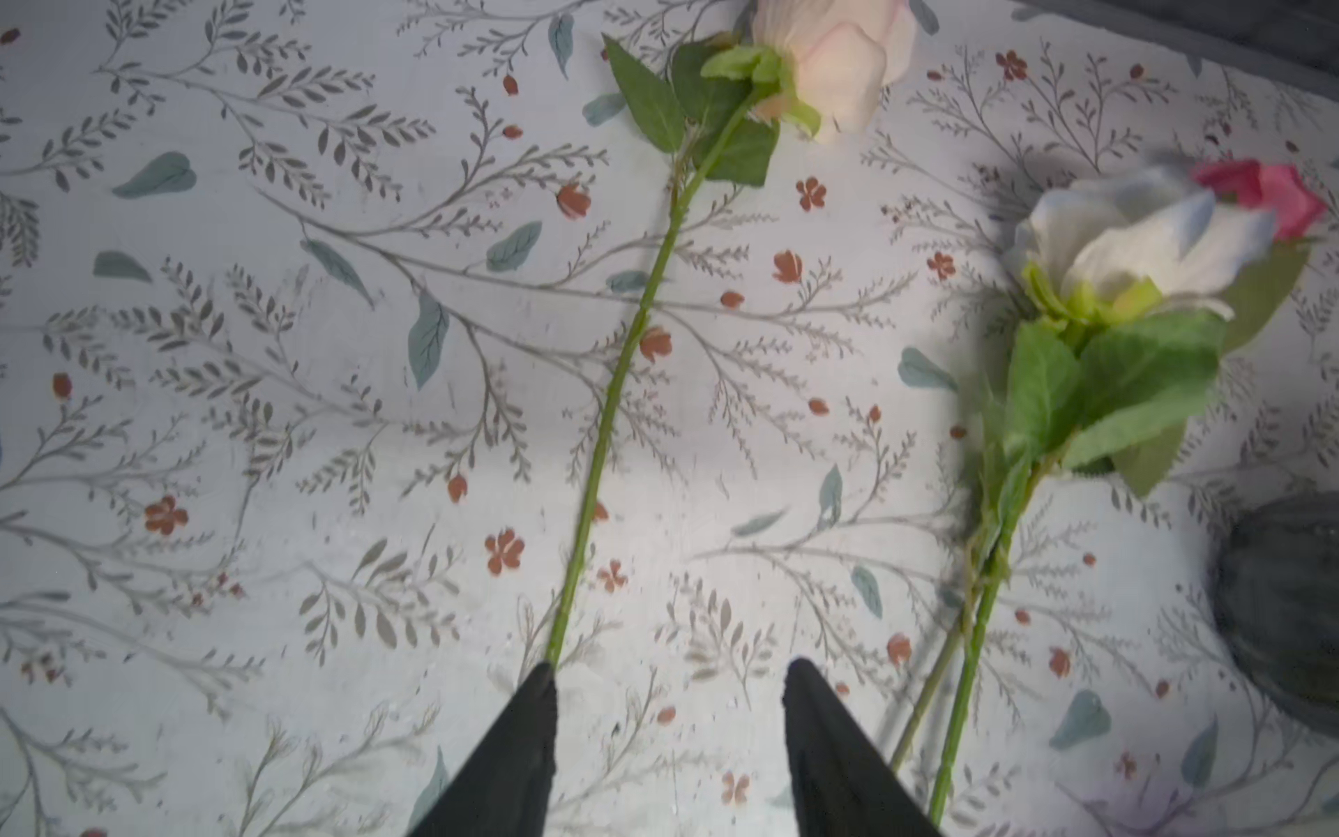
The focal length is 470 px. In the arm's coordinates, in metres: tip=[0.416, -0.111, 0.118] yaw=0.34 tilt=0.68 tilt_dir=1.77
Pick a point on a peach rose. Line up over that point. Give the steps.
Peach rose: pixel (834, 58)
Where the gripper would land: (637, 603)
Offset right in the picture ≈ 0.082 m
Offset up in the picture ≈ 0.216 m
Picture right, in the arm's axes = (cos(yaw), sin(yaw)) = (cos(0.34), sin(0.34)) = (0.943, 0.333)
Picture up, in the arm's axes = (-sin(yaw), cos(yaw)) = (-0.333, 0.943)
Move = offset right * picture right + offset up * picture up = 0.082 * (0.943, 0.333) + 0.216 * (-0.333, 0.943) = (0.005, 0.231) m
New position = tip + move = (0.416, -0.111) + (0.005, 0.231) = (0.421, 0.120) m
Length of the move = sqrt(0.005^2 + 0.231^2) = 0.231 m
Already lined up (within 0.02 m)? 0.231 >= 0.02, so no
